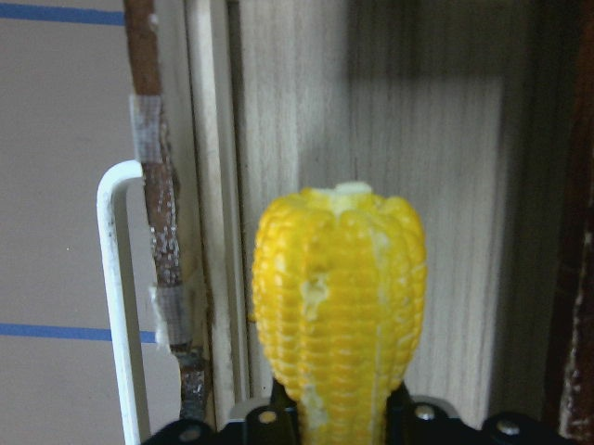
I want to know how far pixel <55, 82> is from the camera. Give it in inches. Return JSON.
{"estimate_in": 12.2}
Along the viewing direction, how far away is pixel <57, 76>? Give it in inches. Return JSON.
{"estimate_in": 12.1}
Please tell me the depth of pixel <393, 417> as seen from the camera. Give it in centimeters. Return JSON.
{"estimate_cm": 11.9}
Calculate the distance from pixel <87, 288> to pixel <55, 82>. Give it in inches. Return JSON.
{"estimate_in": 6.1}
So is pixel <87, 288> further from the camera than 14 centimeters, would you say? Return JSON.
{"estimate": true}
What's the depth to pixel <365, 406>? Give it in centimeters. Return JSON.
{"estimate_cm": 11.8}
